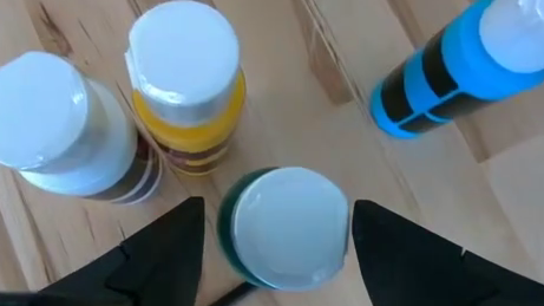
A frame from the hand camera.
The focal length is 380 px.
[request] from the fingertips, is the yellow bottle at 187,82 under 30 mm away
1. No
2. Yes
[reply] 1.
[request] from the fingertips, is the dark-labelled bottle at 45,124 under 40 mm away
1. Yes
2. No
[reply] 2.
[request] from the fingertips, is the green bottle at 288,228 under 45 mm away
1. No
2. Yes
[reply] 2.
